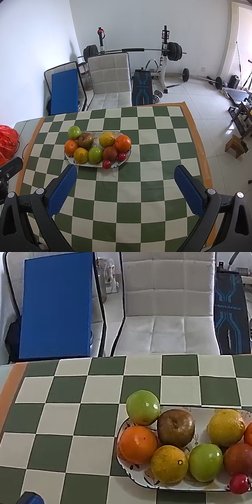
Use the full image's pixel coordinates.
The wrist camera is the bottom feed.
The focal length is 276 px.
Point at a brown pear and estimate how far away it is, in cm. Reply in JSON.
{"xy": [176, 427], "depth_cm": 43.0}
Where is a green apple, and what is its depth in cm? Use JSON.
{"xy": [142, 406], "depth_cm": 44.5}
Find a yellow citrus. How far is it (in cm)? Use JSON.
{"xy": [225, 427], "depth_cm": 43.0}
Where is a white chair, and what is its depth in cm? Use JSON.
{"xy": [168, 288], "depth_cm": 109.8}
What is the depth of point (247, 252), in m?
1.843
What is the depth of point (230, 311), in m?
1.633
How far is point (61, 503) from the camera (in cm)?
42.6
